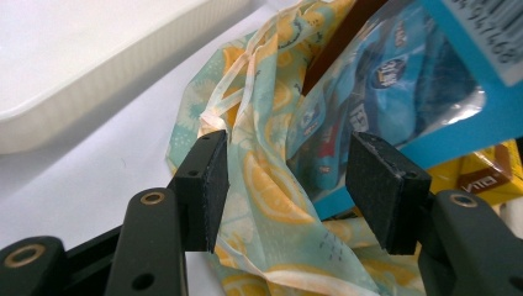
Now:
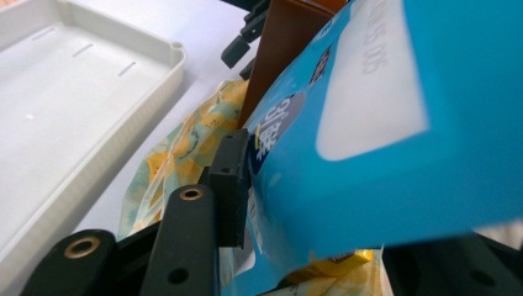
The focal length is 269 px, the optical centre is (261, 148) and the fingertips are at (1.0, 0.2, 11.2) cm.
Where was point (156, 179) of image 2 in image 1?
[233, 71]
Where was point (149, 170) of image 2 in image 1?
[226, 61]
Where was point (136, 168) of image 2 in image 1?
[205, 59]
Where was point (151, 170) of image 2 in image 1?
[227, 62]
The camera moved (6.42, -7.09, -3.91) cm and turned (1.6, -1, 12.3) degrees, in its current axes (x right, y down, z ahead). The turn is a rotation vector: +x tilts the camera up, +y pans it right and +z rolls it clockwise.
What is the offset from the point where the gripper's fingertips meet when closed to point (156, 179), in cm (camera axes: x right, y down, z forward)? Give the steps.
Same point in image 1: (233, 71)
Lens distortion: small
Corrected for the turn = (233, 71) rotated by (-1.6, 1, -12.3) degrees = (223, 86)
Shift in y = 86 − 179 = -93 px
Pixels from centre = 86 − 148 = -62 px
Depth = (focal length × move down − pixels from centre × move ahead) / shift = (269 × (-7.09) − (-62) × (-3.91)) / (-93) = (-1907.21 − 242.42) / (-93) = -2149.63 / (-93) = 23.1 cm
Right of the camera = (x − centre x) × depth / focal length = (156 − 261) × 23.1 / 269 = -9.0 cm
Down from the camera = (y − centre y) × depth / focal length = (179 − 148) × 23.1 / 269 = 2.7 cm
From the fingertips = (right, down, depth) − fingertips = (-9.0, 2.7, 23.1) − (1.0, 0.2, 11.2) = (-10.0, 2.5, 11.9) cm
Would the fingertips close on that exact spot? no
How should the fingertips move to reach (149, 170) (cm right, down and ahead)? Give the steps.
Same point in image 1: (226, 61)
Lens distortion: small
Corrected for the turn = (226, 61) rotated by (-1.6, 1, -12.3) degrees = (214, 78)
Shift in y = 78 − 170 = -92 px
Pixels from centre = 78 − 148 = -70 px
Depth = (focal length × move down − pixels from centre × move ahead) / shift = (269 × (-7.09) − (-70) × (-3.91)) / (-92) = (-1907.21 − 273.7) / (-92) = -2180.91 / (-92) = 23.7 cm
Right of the camera = (x − centre x) × depth / focal length = (149 − 261) × 23.7 / 269 = -9.9 cm
Down from the camera = (y − centre y) × depth / focal length = (170 − 148) × 23.7 / 269 = 1.9 cm
From the fingertips = (right, down, depth) − fingertips = (-9.9, 1.9, 23.7) − (1.0, 0.2, 11.2) = (-10.9, 1.7, 12.5) cm
Would the fingertips close on that exact spot? no
